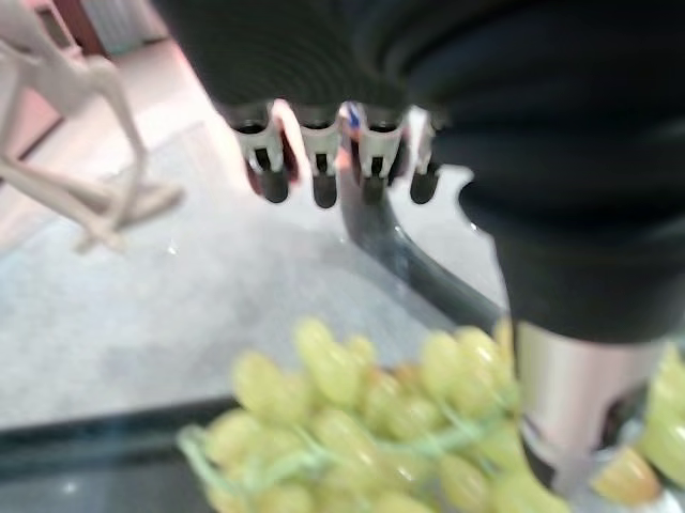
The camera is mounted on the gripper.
Question: How far from the camera would you say the spot at [39, 433] is?
Answer: around 19.6 cm

Question: Which is nearer to the camera, would you say: the spot at [188, 390] or the spot at [546, 448]?
Answer: the spot at [546, 448]

Question: How far is the spot at [502, 421] from where the picture was taken?
Answer: around 13.9 cm

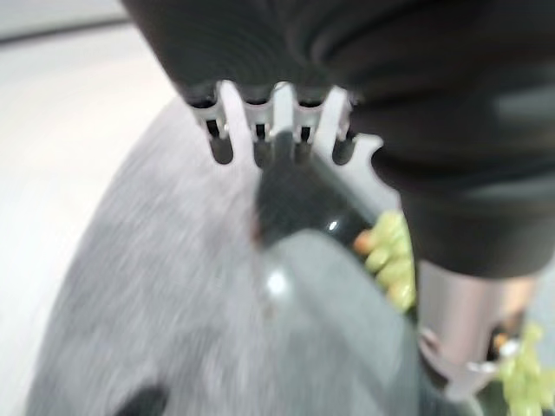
Question: How far from the camera would you say the spot at [19, 387] is?
Answer: around 47.3 cm

Question: Which is nearer to the camera, would you say: the spot at [278, 142] or the spot at [450, 309]?
Answer: the spot at [450, 309]

Question: How far is the spot at [470, 243] from where the picture was taken?
Answer: around 7.7 cm

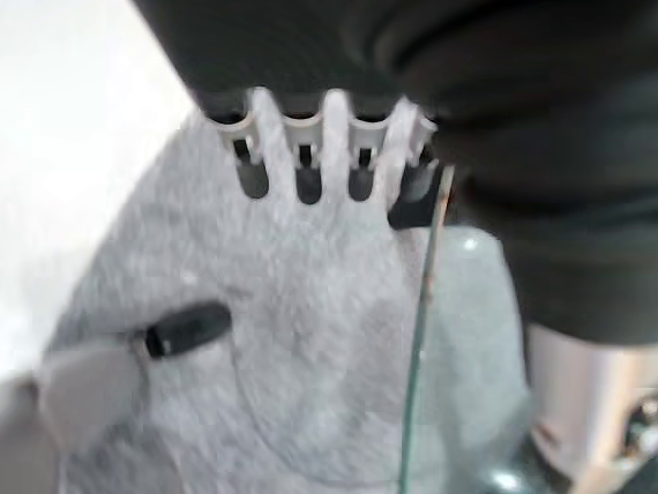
Question: How far from the camera would you say the spot at [431, 368] is?
Answer: around 24.2 cm

Question: Which is nearer to the camera, would you say: the spot at [424, 424] or the spot at [247, 42]?
Answer: the spot at [247, 42]

Question: How far is the spot at [53, 234] from where the picture was taken?
Answer: around 54.9 cm

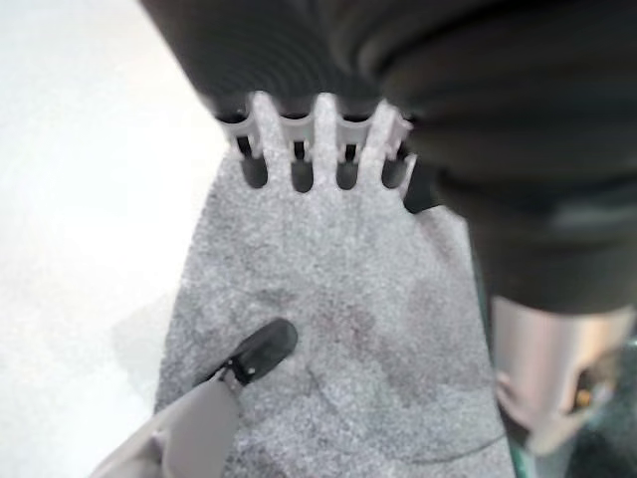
Question: How far from the camera would you say the spot at [112, 93] is?
Answer: around 64.3 cm

Question: How far is the spot at [278, 358] from where the picture was taken?
Answer: around 54.0 cm

